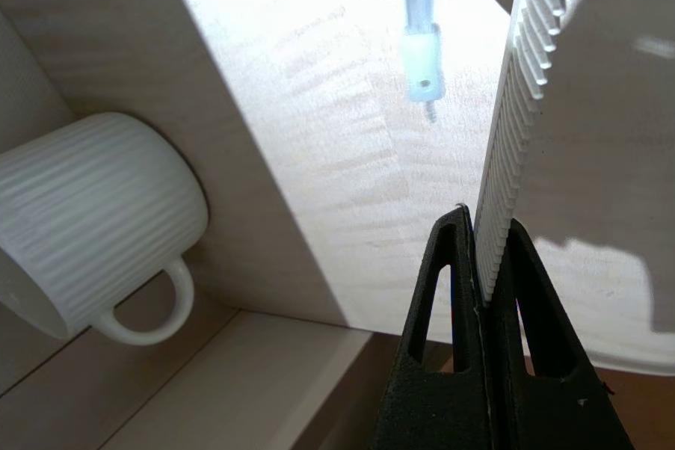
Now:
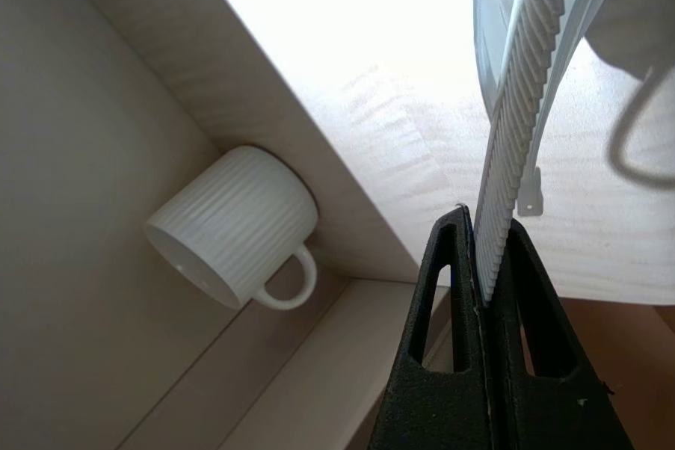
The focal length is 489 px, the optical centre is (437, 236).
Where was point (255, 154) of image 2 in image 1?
[129, 124]
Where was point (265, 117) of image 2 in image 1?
[154, 74]
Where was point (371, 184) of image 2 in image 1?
[295, 184]
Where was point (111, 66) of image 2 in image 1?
out of view
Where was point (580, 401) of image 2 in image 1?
on the gripper
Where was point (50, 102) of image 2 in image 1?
out of view
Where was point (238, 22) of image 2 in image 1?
out of view
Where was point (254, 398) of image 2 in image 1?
out of view
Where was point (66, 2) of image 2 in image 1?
out of view
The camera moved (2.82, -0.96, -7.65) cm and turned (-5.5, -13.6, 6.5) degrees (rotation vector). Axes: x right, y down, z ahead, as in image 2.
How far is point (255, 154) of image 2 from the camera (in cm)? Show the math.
In image 1: (129, 124)
Lens distortion: small
Corrected for the turn = (129, 124) rotated by (5.5, 13.6, -6.5) degrees = (256, 115)
Shift in y = 115 - 154 = -39 px
Pixels from centre = 115 - 236 = -121 px
Depth = (focal length * move down - pixels from centre * move ahead) / shift = (489 * (-0.96) - (-121) * (-7.65)) / (-39) = (-469.44 - 925.65) / (-39) = -1395.09 / (-39) = 35.8 cm
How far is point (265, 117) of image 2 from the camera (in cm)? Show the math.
In image 1: (154, 74)
Lens distortion: small
Corrected for the turn = (154, 74) rotated by (5.5, 13.6, -6.5) degrees = (269, 65)
Shift in y = 65 - 117 = -52 px
Pixels from centre = 65 - 236 = -171 px
Depth = (focal length * move down - pixels from centre * move ahead) / shift = (489 * (-0.96) - (-171) * (-7.65)) / (-52) = (-469.44 - 1308.15) / (-52) = -1777.59 / (-52) = 34.2 cm
